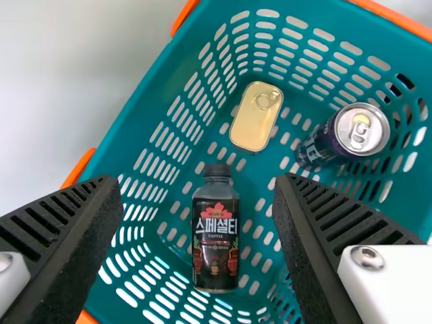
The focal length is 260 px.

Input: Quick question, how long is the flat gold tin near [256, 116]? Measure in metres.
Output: 0.102 meters.
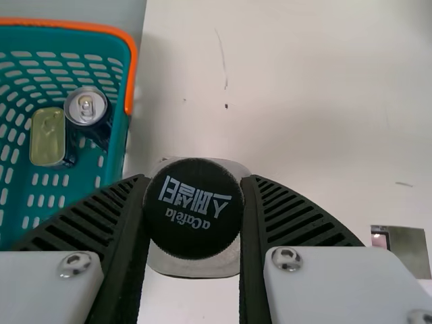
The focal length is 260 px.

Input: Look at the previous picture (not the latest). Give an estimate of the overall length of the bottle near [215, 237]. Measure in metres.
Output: 0.161 meters.
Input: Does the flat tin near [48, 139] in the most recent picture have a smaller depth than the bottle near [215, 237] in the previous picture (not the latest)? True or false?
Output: False.
